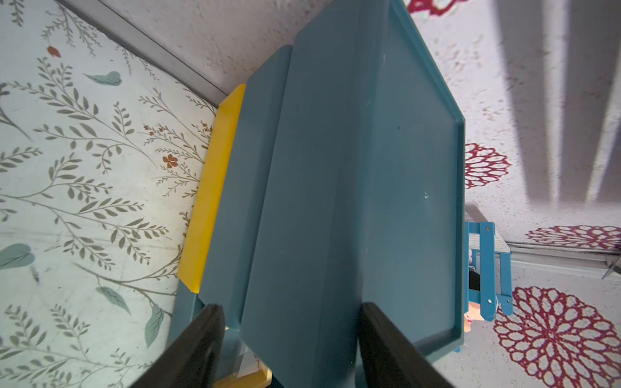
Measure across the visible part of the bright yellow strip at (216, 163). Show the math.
Actual size ~ 19.2 cm
Edge pixels: (187, 286), (234, 90)
Size in the image = sqrt((234 - 187)**2 + (286 - 90)**2) = 202 px
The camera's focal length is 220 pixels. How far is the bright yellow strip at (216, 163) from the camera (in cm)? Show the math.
Distance = focal length * actual size / size in the image = 220 * 19.2 / 202 = 20.9 cm
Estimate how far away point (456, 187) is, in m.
0.21
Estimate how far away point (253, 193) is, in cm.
15.8
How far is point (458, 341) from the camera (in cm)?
17.4
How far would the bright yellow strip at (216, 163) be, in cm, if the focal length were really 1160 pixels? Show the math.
Distance = focal length * actual size / size in the image = 1160 * 19.2 / 202 = 110.3 cm
